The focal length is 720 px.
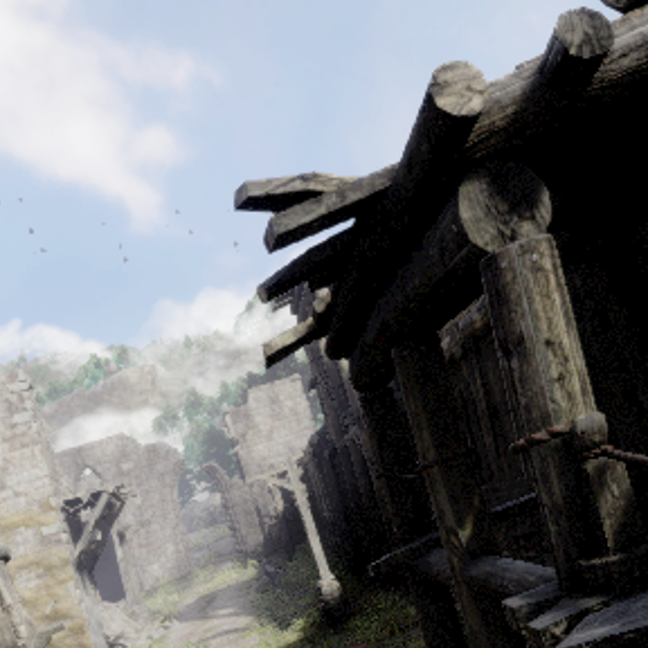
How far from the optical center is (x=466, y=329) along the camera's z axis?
10.5 meters

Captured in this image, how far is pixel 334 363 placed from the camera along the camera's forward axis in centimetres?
2434

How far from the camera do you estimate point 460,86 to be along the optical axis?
3.62 m

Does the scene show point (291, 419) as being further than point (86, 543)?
Yes

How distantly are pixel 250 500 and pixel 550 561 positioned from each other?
4264 centimetres

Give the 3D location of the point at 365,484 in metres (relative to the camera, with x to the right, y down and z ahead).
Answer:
(1.40, 5.31, 23.18)

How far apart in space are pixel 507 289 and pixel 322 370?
22.8 meters

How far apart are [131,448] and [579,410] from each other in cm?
4976

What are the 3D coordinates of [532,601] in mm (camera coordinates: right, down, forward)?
(1043, 1391, 3470)

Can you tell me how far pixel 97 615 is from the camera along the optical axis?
28101 millimetres

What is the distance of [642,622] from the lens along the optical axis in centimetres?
247

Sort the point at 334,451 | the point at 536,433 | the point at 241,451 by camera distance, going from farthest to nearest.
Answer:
the point at 241,451 > the point at 334,451 > the point at 536,433

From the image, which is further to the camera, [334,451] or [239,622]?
[334,451]

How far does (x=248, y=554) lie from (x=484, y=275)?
155ft

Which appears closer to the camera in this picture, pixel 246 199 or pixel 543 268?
pixel 543 268

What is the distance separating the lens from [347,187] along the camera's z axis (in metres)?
4.58

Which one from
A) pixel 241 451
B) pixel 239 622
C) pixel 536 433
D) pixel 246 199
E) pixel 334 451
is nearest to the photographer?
pixel 536 433

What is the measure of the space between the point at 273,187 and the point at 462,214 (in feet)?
4.76

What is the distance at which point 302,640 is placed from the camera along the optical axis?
62.8 ft

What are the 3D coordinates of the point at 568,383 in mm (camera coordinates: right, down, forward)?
(1250, 312, 3607)

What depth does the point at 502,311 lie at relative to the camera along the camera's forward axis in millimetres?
3788

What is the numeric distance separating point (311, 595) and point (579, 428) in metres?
23.4

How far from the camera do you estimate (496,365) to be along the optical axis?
33.1ft
